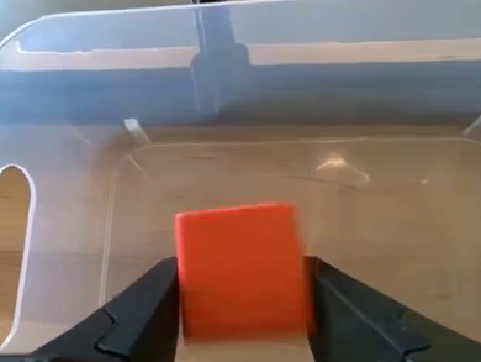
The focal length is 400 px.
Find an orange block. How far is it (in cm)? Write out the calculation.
Location: (241, 252)
Edges: (237, 207), (248, 338)
Size in the image = sqrt((248 - 237)**2 + (338 - 207)**2) = 131 px
Real size ~ 3.0 cm
Depth = focal length * real size / size in the image = 400 * 3.0 / 131 = 9.2 cm
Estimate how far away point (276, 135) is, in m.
0.186
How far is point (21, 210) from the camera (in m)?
0.199
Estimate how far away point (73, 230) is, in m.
0.191
